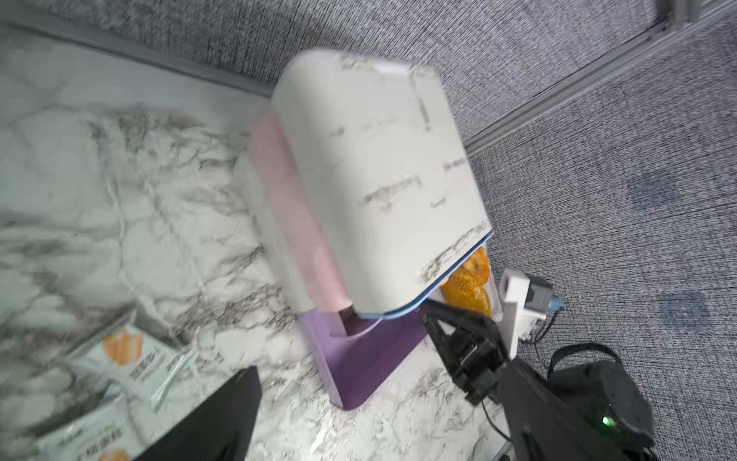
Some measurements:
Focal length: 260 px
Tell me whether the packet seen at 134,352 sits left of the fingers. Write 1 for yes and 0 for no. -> 1
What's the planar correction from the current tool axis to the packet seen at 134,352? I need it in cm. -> 22.7 cm left / 11.2 cm down
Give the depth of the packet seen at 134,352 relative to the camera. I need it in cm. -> about 24.0 cm
